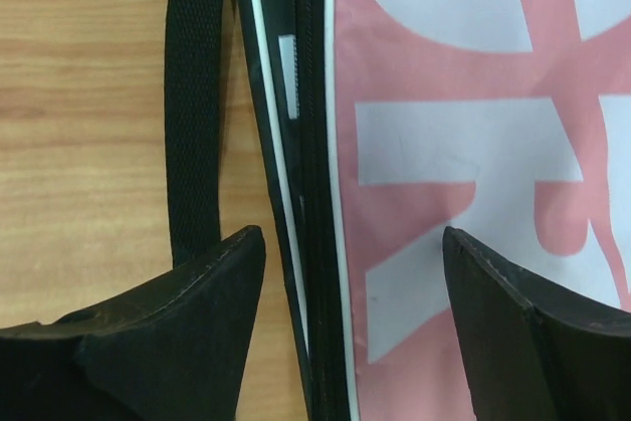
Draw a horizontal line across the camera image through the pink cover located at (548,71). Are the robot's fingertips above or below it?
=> The robot's fingertips appear below the pink cover located at (548,71) in the camera image.
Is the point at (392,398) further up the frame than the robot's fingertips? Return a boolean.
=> False.
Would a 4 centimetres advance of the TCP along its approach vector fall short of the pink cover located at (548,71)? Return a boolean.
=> True
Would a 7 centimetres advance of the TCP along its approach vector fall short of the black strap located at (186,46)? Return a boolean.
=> False
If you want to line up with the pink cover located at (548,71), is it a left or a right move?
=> Easy: right.
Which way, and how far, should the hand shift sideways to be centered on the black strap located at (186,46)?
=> It's 2.2 inches to the left.
